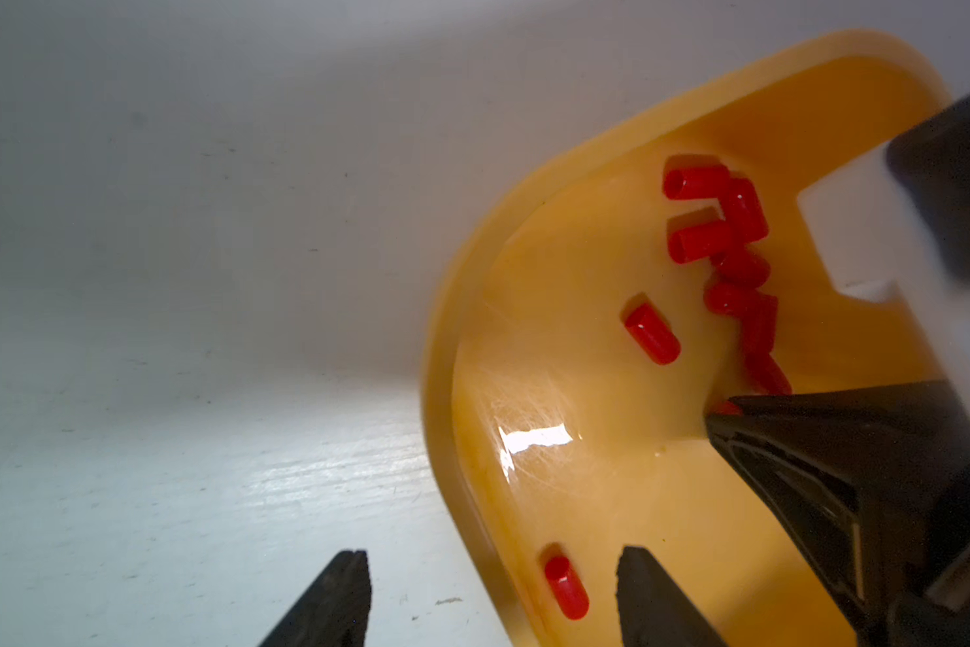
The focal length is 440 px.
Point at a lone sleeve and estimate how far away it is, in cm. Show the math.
Location: (566, 586)
Endpoints: (550, 553), (582, 618)
Apparent span = √((582 − 550)² + (618 − 553)²) = 72 px
Real span ≈ 2.9 cm
Depth = focal length × real span ÷ apparent span = 440 × 2.9 ÷ 72 = 17.7 cm
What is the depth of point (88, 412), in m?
0.120
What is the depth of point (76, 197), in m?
0.111
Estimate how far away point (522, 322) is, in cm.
15.4
